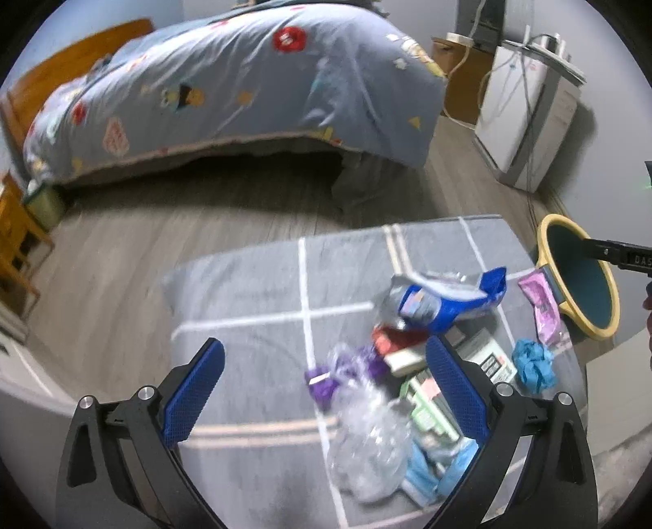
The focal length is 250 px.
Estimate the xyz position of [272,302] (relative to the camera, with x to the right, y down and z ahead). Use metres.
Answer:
(-0.060, 0.038, 0.276)

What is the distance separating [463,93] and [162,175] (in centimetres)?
158.4

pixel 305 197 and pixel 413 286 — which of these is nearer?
pixel 413 286

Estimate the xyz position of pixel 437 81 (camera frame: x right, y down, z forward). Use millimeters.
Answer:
(236, -398, 384)

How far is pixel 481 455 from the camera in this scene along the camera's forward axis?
0.132 feet

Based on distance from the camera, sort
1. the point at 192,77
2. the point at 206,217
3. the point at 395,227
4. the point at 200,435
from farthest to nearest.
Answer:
the point at 206,217 → the point at 192,77 → the point at 395,227 → the point at 200,435

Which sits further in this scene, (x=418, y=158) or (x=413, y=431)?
(x=418, y=158)

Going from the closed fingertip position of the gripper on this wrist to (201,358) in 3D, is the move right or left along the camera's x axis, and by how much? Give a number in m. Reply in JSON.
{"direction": "left", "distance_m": 0.050}

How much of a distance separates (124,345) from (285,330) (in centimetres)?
50.8

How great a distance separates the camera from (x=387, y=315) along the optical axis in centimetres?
20.7

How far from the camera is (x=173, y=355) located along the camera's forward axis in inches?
9.28

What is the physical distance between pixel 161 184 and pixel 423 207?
3.098 feet

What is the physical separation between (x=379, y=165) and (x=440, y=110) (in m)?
0.232

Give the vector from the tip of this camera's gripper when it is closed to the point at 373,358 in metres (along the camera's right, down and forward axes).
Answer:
(0.041, 0.043, 0.074)

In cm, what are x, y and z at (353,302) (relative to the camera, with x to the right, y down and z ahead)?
(3.0, 3.7, 27.8)

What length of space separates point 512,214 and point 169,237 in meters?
1.142

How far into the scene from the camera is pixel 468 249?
31.8cm

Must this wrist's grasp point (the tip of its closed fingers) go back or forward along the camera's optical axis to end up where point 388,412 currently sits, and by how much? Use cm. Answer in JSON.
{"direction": "forward", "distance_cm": 3.7}

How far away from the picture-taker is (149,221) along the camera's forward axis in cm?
67.3

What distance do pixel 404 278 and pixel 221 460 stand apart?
0.827 ft

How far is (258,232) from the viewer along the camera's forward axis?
63.5 cm

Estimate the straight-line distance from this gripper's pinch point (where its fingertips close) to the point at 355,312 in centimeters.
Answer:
14.5

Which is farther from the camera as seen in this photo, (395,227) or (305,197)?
(305,197)

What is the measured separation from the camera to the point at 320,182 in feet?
2.456

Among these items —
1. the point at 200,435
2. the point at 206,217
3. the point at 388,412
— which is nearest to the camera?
the point at 388,412

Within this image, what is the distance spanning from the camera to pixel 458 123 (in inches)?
44.51

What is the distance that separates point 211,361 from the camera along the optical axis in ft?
0.305
